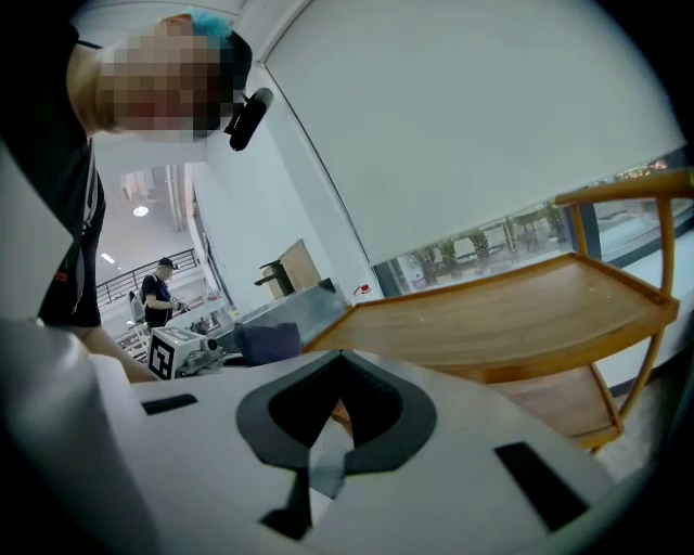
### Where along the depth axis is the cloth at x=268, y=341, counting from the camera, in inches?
6.9

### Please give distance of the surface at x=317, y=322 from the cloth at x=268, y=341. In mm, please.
360

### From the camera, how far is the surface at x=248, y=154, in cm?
75.8

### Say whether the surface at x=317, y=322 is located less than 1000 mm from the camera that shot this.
Yes.

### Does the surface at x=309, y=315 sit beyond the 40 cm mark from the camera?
Yes.

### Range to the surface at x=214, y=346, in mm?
199

